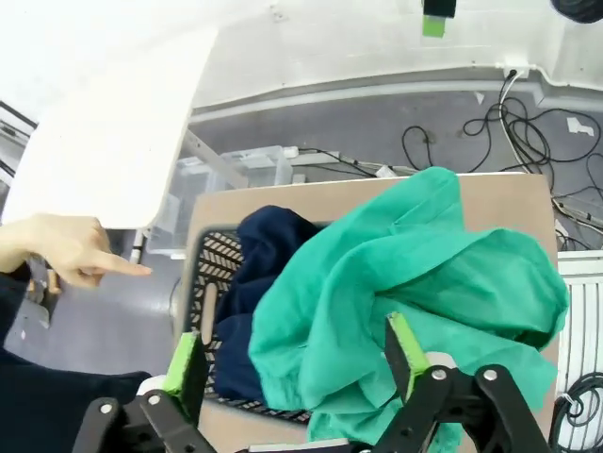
Is pixel x=182, y=224 more remote from the camera than the dark plastic lattice basket at x=212, y=269? yes
Report the depth value at pixel x=11, y=138. roughly 5.2 feet
Which lies at the greater depth: pixel x=420, y=15 or pixel x=418, y=93? pixel x=418, y=93
between pixel x=283, y=153 and pixel x=297, y=221 which is further from camera pixel x=283, y=153
